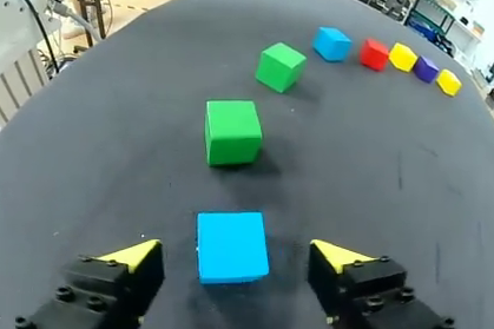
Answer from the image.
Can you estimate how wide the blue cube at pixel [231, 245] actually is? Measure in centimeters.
~3.0 cm
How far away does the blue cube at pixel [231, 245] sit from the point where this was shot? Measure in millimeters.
~105 mm
